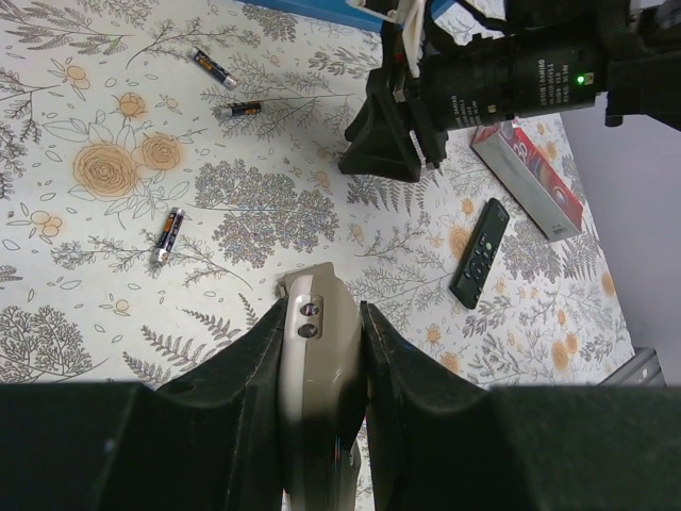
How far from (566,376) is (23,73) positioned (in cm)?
64.6

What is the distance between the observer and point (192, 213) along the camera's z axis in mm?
309

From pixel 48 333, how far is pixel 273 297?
0.493 ft

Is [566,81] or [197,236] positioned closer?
[566,81]

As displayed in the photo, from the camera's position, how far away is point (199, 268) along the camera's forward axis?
0.302 meters

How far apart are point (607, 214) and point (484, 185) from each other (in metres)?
0.341

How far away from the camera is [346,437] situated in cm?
10.3

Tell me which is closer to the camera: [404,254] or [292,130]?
[292,130]

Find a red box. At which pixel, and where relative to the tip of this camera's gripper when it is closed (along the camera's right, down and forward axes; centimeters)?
(527, 181), offset (25.4, -11.9, 38.8)

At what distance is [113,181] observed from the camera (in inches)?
11.11

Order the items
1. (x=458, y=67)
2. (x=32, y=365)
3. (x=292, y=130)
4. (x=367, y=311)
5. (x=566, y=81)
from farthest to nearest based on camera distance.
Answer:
(x=292, y=130) → (x=458, y=67) → (x=566, y=81) → (x=32, y=365) → (x=367, y=311)

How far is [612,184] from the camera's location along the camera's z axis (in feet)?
2.332

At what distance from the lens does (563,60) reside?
0.254m

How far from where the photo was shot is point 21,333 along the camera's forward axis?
236 millimetres

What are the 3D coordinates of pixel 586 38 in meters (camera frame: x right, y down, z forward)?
(0.152, -0.132, 0.246)

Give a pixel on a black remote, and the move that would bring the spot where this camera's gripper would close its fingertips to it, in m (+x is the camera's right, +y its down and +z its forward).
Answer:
[479, 256], offset (0.168, -0.022, 0.324)

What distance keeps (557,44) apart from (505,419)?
0.293 m

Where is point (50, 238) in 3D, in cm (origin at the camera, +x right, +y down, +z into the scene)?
(-17.3, -1.3, 25.4)

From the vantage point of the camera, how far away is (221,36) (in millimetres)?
358
